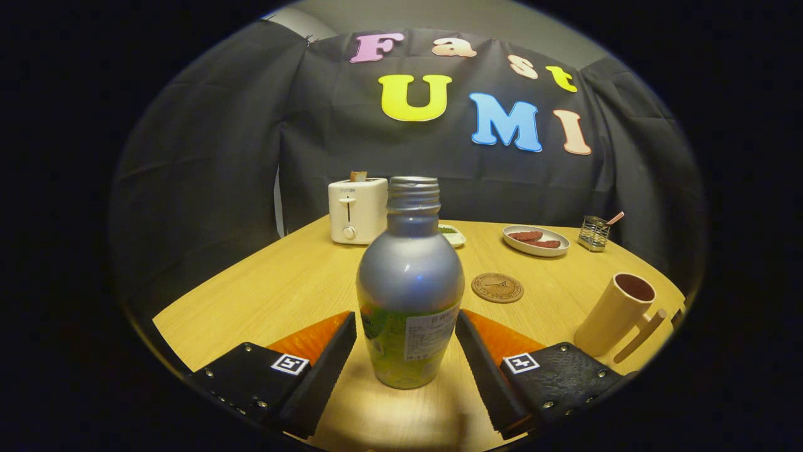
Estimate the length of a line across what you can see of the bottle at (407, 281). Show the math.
True size ≈ 5.7 cm
Endpoints: (357, 290), (462, 273)
Apparent size = √((462 - 357)² + (290 - 273)²) = 106 px
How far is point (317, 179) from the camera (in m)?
0.754
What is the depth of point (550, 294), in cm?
26.0
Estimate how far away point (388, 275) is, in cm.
9.5
